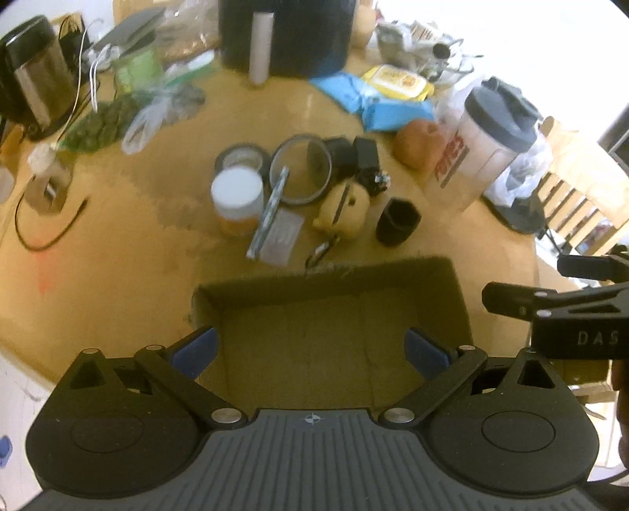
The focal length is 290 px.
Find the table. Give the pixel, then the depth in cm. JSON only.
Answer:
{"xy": [118, 275], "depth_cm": 28.9}

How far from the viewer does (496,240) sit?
0.374m

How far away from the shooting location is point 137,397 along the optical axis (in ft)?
0.197

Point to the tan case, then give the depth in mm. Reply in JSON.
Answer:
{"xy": [343, 212], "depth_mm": 310}

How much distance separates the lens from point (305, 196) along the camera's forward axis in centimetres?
36.0

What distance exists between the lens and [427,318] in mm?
293

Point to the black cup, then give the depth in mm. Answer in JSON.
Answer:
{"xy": [394, 222], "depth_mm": 333}

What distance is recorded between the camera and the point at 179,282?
297mm

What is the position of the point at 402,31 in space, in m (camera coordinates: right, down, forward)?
(0.156, -0.400, 0.371)

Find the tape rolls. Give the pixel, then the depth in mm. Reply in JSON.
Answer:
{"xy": [301, 175], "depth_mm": 374}

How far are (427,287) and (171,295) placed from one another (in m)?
0.274

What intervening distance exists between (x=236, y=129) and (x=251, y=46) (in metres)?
0.145

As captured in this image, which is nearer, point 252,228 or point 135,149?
point 252,228

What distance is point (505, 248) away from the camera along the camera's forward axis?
0.371m

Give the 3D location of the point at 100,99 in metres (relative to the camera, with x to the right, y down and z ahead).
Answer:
(-0.444, -0.343, 0.421)

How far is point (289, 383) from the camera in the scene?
0.265 meters

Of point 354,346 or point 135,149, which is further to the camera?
point 135,149

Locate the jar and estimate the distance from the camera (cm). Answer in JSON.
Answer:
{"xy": [237, 201], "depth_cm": 27.5}

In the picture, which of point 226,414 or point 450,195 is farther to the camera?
point 450,195

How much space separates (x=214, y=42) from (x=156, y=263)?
52.3 centimetres

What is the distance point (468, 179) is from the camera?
1.008 ft

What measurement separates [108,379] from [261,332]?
0.721 ft

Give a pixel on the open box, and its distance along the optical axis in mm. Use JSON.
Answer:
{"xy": [333, 291], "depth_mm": 289}
